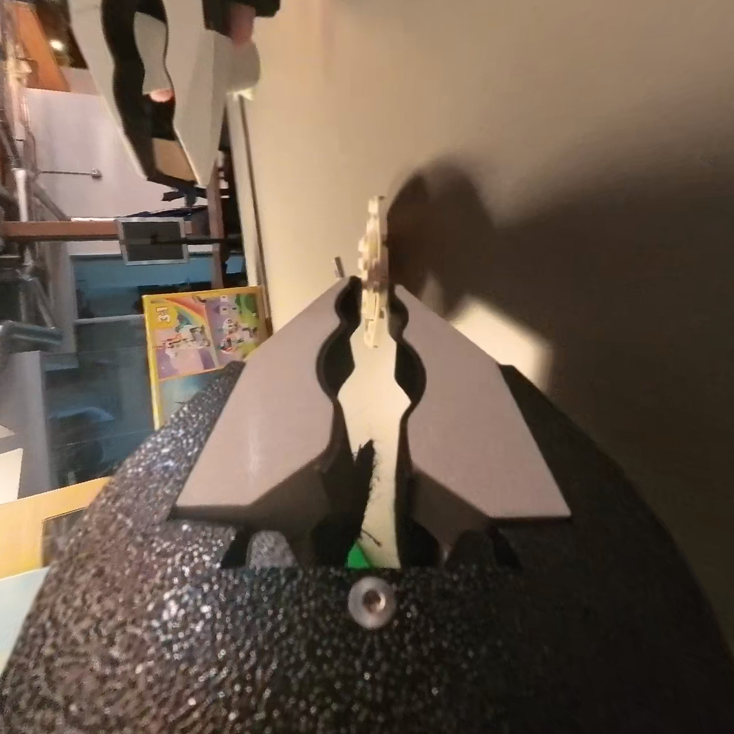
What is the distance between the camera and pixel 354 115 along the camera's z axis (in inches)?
7.65

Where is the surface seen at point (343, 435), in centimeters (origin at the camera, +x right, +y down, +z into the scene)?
(-0.5, 1.3, 8.0)

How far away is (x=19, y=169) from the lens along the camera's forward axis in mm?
4324

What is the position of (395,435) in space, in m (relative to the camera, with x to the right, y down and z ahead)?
(0.015, 0.033, 0.207)

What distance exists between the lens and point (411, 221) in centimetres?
16.0

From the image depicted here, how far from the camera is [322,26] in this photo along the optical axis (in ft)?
0.707

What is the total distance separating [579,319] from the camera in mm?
96

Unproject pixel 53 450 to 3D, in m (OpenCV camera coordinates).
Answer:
(-3.497, 0.884, 4.562)

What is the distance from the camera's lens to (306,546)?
245 mm

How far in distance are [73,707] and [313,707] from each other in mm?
25

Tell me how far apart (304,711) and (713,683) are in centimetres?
4.7

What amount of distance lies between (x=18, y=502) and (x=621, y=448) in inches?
20.71

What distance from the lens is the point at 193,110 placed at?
0.165 metres

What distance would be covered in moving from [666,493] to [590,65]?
0.094 meters

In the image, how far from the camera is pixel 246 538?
0.065m

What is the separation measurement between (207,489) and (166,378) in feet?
1.540

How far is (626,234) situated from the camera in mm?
82

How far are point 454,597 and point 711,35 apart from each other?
99 mm
